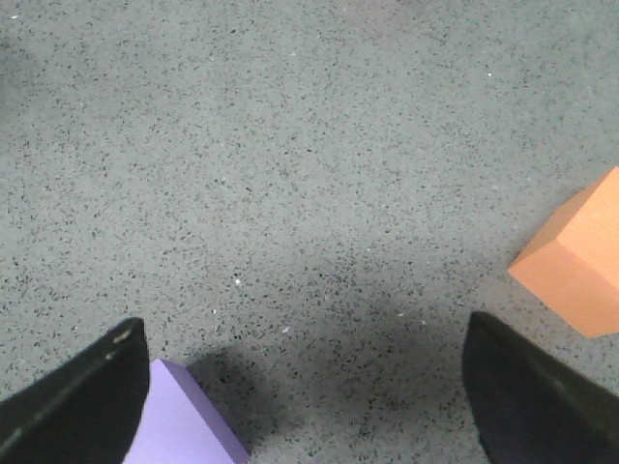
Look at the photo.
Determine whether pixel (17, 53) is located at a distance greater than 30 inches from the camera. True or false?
false

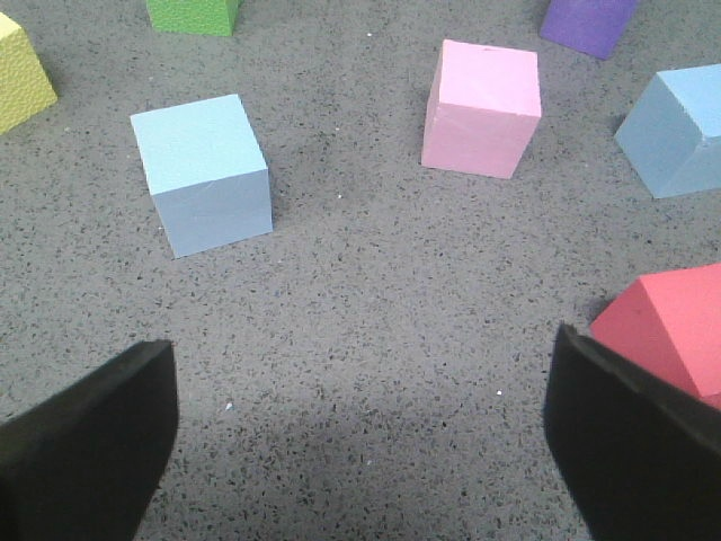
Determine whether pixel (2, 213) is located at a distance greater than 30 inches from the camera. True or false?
false

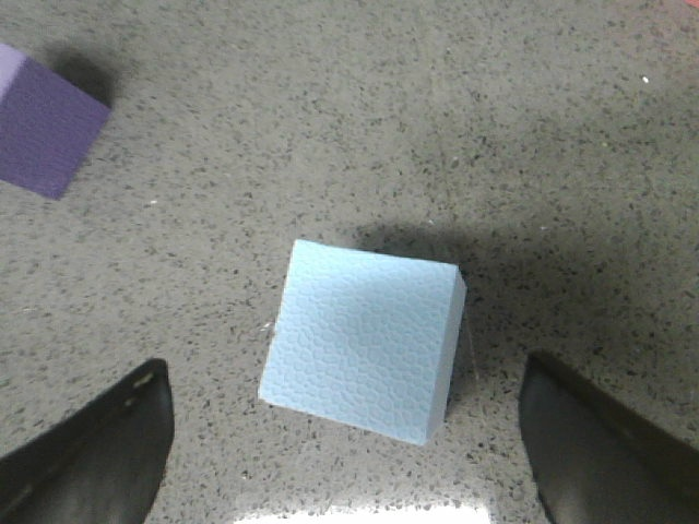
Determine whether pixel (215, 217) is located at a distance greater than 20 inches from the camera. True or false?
false

